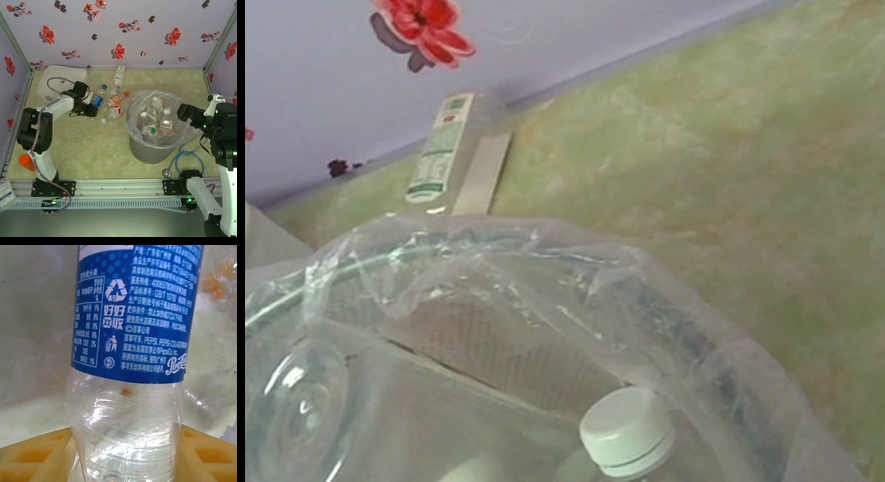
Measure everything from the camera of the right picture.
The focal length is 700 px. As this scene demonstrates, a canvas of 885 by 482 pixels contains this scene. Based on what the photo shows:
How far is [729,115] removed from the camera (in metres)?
0.581

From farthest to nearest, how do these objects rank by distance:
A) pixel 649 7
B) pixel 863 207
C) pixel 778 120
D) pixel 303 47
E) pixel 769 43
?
1. pixel 303 47
2. pixel 649 7
3. pixel 769 43
4. pixel 778 120
5. pixel 863 207

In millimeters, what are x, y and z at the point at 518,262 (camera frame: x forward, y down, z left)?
(203, 7, 13)

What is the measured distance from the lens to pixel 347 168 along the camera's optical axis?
0.840m

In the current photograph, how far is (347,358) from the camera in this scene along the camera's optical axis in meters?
0.219

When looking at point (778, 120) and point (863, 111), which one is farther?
point (778, 120)

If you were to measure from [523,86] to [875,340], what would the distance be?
461mm

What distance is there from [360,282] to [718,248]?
330 millimetres

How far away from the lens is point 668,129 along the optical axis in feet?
1.992

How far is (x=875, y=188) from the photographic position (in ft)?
1.563

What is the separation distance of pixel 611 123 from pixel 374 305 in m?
0.438

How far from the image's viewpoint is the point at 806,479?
5.16 inches

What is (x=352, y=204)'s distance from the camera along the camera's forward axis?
2.530 ft

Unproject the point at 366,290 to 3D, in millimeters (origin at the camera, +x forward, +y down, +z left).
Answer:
(240, 17, 65)

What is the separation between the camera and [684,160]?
0.578 meters

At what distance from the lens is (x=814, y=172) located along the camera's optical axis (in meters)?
0.508

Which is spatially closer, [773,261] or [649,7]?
[773,261]

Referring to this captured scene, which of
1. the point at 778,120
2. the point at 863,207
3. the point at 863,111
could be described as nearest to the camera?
the point at 863,207

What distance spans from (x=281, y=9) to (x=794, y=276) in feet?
1.727

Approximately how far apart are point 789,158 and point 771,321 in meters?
0.141

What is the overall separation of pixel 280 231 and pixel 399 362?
0.539 meters

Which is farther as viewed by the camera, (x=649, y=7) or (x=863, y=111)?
(x=649, y=7)

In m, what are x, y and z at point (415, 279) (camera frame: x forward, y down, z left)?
(0.231, 0.013, 0.048)
